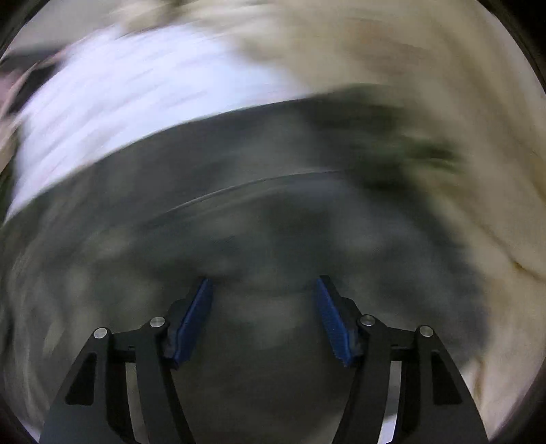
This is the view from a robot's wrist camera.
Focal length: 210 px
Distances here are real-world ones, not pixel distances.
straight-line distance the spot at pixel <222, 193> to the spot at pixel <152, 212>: 1.9 inches.
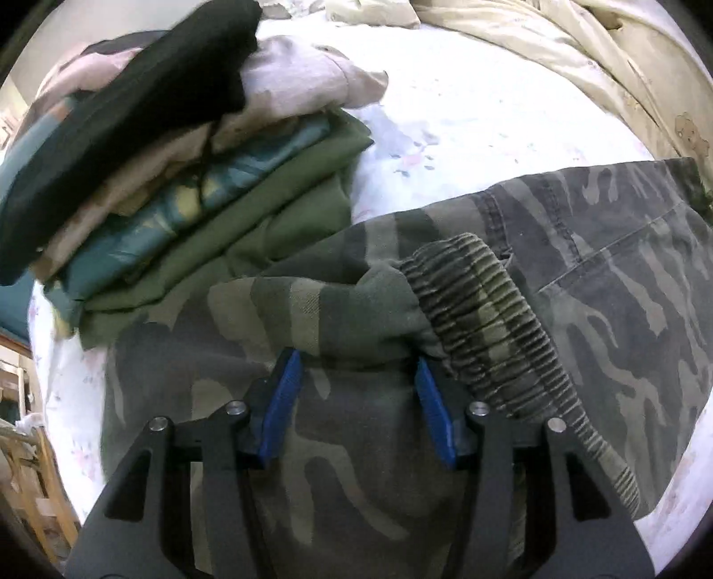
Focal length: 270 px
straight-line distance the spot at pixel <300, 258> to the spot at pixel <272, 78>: 4.3 inches.
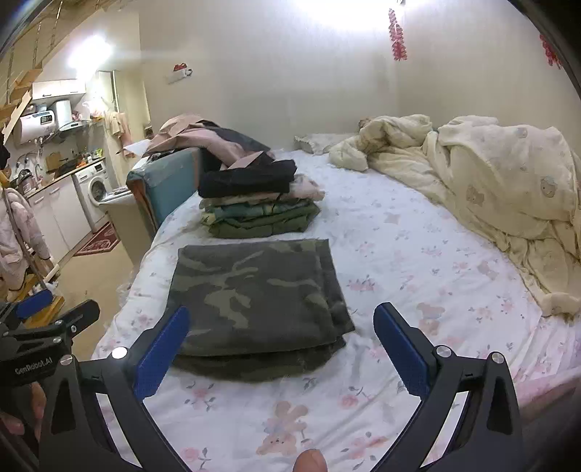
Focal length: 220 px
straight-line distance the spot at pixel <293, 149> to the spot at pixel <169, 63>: 50.5 inches.
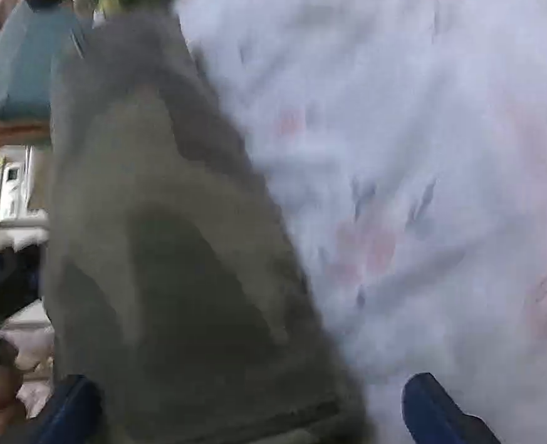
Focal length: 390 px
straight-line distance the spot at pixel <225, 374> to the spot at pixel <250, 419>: 0.6 inches.
